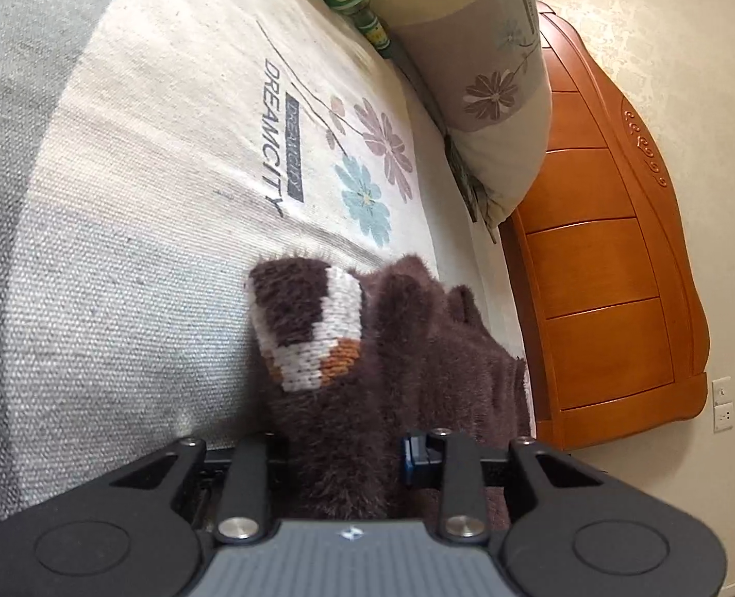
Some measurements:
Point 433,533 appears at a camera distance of 6cm.
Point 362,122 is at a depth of 30cm.
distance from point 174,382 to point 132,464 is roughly 3cm
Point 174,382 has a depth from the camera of 10cm.
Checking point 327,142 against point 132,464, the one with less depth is point 132,464.
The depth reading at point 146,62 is 10cm.
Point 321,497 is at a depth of 9cm.
